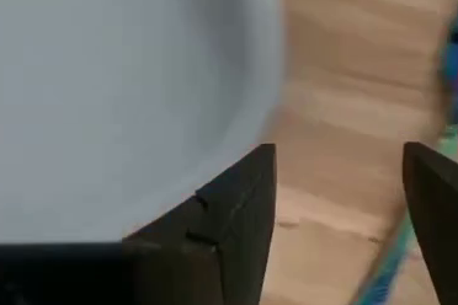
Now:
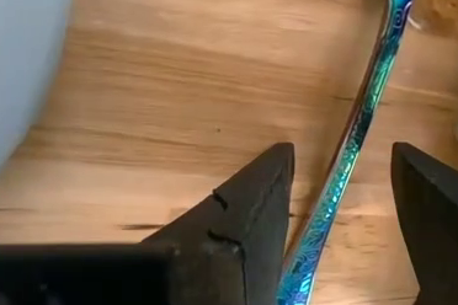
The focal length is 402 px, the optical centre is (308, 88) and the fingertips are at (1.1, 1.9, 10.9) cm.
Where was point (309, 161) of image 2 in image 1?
[392, 205]
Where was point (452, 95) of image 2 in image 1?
out of view
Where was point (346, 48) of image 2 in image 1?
[425, 133]
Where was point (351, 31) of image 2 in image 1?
[428, 122]
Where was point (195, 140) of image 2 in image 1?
[324, 176]
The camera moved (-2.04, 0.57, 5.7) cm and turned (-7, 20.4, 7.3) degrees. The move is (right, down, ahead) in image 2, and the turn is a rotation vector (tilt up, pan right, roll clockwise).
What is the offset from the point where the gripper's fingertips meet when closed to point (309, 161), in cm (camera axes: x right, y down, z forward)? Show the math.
Match in image 1: (392, 205)
Lens distortion: small
With the camera's turn undone = (392, 205) rotated by (7, -20.4, -7.3) degrees = (258, 150)
Shift in x = 258 - 309 = -51 px
Pixels from centre = 258 - 308 = -50 px
Depth = (focal length · move right - pixels from centre · move ahead) / shift = (402 · (-2.04) - (-50) · 5.7) / (-51) = (-820.08 - (-285)) / (-51) = -535.08 / (-51) = 10.5 cm
Right of the camera = (x - centre x) · depth / focal length = (309 - 308) · 10.5 / 402 = 0.0 cm
Down from the camera = (y - centre y) · depth / focal length = (161 - 88) · 10.5 / 402 = 1.9 cm
From the fingertips = (right, down, depth) - fingertips = (0.0, 1.9, 10.5) - (1.1, 1.9, 10.9) = (-1.1, 0.0, -0.4) cm
Between the fingers? yes
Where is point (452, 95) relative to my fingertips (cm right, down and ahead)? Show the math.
Match in image 1: out of view, so can't triangulate
Depth ≈ 11.7 cm
Right of the camera = (x - centre x) · depth / focal length = (452 - 308) · 11.7 / 402 = 4.2 cm
Down from the camera = (y - centre y) · depth / focal length = (95 - 88) · 11.7 / 402 = 0.2 cm
From the fingertips = (right, down, depth) - fingertips = (4.2, 0.2, 11.7) - (1.1, 1.9, 10.9) = (3.1, -1.7, 0.8) cm
Between the fingers? maybe
